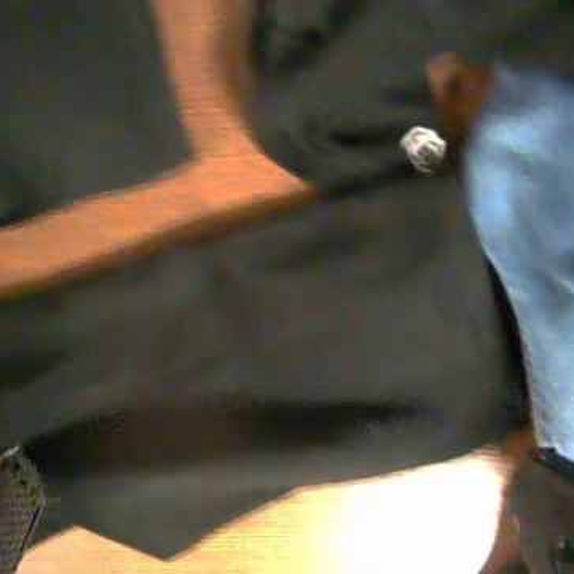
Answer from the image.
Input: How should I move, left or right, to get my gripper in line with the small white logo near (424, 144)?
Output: Looks like right.
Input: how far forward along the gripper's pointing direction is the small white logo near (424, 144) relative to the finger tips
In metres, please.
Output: Looks like 0.166 metres.
